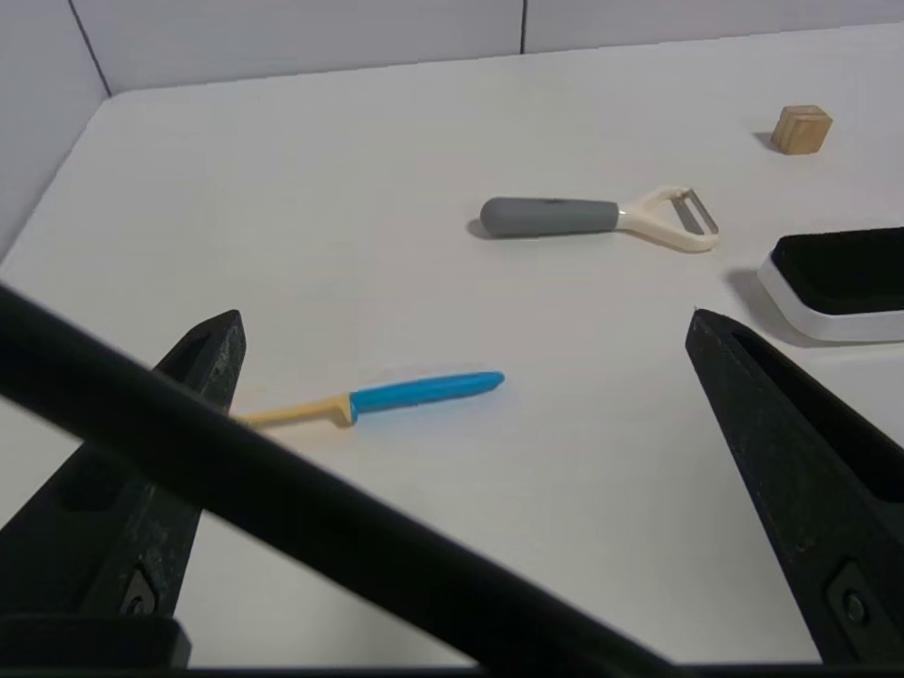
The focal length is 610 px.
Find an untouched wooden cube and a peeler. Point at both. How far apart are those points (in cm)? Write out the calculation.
Untouched wooden cube: at (805, 123), depth ≈ 41.8 cm
Peeler: at (516, 217), depth ≈ 37.4 cm
Gap across the image ≈ 22.2 cm
Depth gap = 41.8 - 37.4 = 4.4 cm
Total distance = sqrt(gap across the image^2 + depth gap^2) = sqrt(22.2^2 + 4.4^2) = 22.6 cm
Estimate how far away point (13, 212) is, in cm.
43.3
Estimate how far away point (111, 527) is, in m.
0.070
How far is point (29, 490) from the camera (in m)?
0.281
